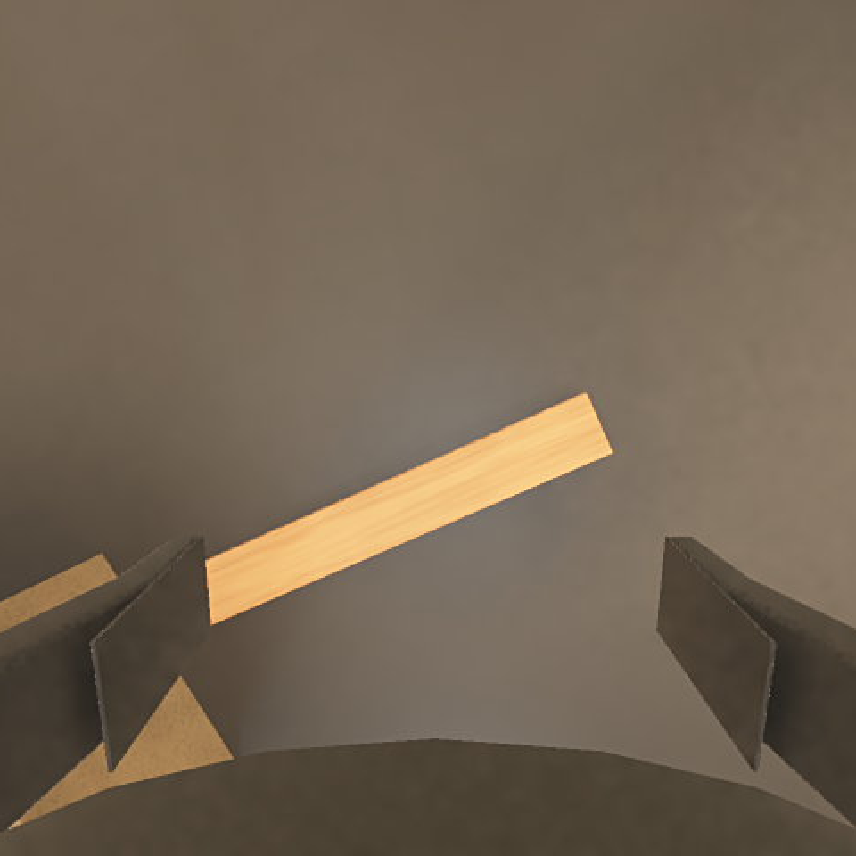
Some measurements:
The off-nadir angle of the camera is 7°.
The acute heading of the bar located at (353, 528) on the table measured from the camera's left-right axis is 25°.
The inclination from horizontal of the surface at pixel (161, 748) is 90°.
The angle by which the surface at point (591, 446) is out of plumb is 90°.
